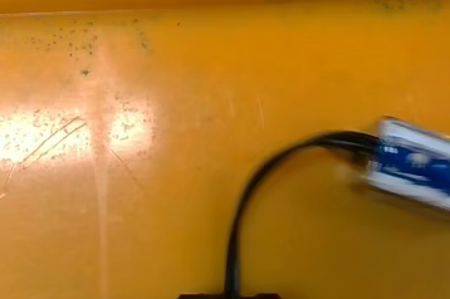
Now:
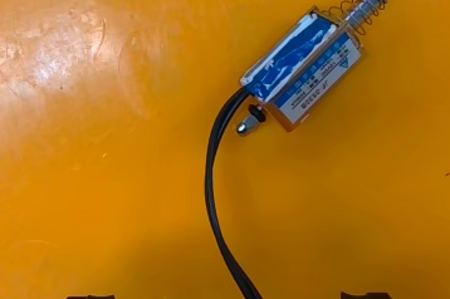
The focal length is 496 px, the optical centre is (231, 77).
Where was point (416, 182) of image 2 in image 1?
out of view
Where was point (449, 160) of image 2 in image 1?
out of view
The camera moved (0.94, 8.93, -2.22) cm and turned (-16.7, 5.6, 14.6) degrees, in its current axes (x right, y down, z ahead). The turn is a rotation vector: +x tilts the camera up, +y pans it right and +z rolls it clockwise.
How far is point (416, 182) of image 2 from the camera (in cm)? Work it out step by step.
In image 1: out of view, so can't triangulate
Depth ≈ 14.8 cm
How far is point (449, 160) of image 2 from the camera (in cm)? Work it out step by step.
In image 1: out of view, so can't triangulate
Depth ≈ 14.9 cm
